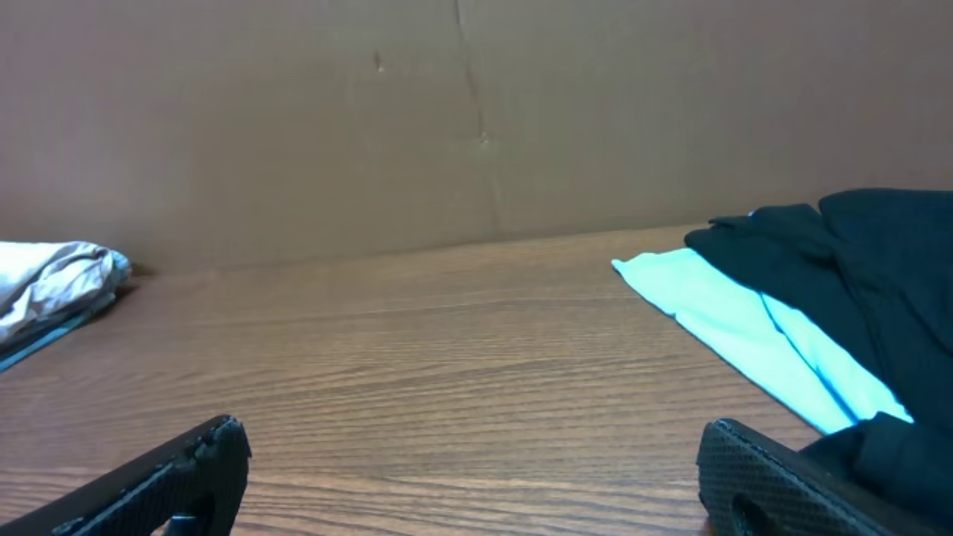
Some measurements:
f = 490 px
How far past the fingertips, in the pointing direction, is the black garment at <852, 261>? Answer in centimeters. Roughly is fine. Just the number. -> 29
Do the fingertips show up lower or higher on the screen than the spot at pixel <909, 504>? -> Higher.
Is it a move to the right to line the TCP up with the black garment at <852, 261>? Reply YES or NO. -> YES.
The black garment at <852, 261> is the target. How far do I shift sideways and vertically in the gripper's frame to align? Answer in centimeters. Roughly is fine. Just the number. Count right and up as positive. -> [31, -9]
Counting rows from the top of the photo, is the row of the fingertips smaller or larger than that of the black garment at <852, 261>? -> Larger.
